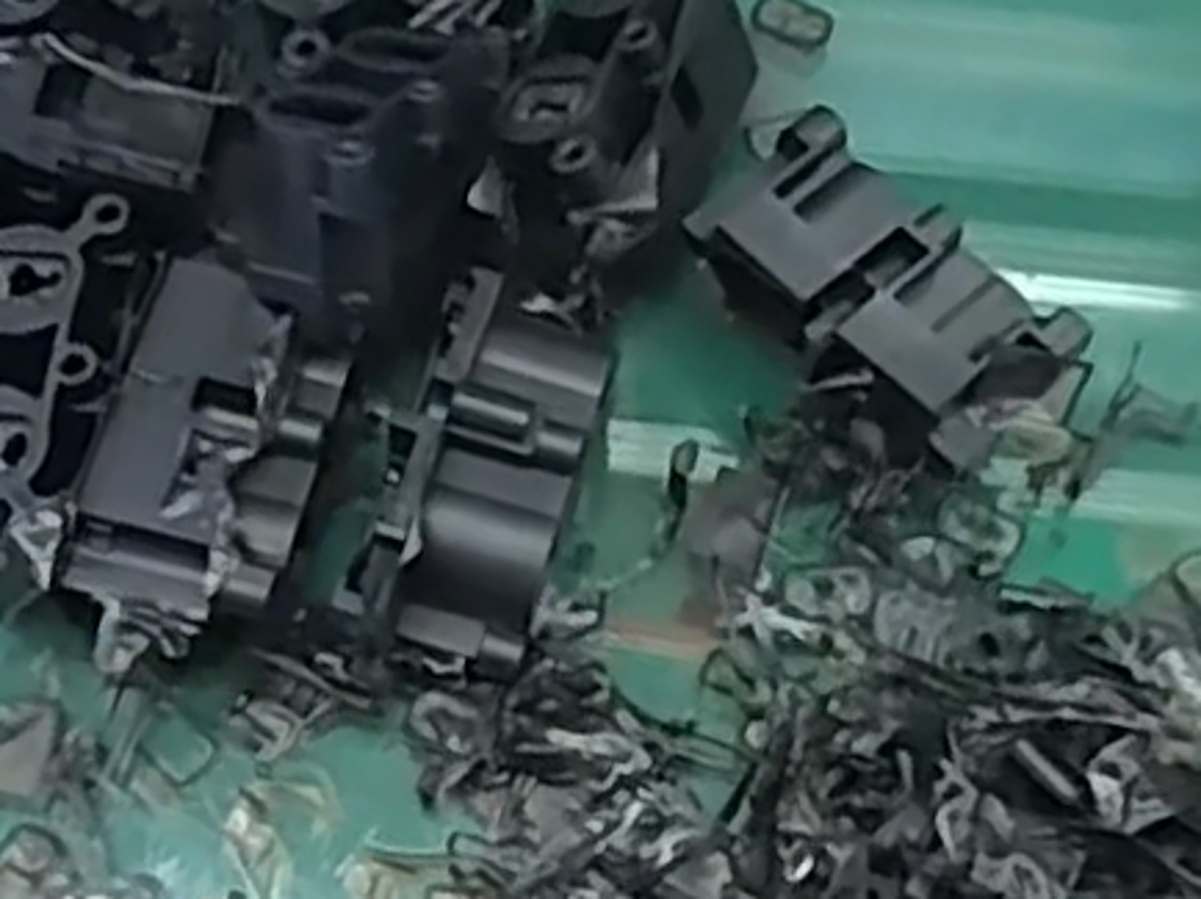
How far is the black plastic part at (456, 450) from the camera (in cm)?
42.7
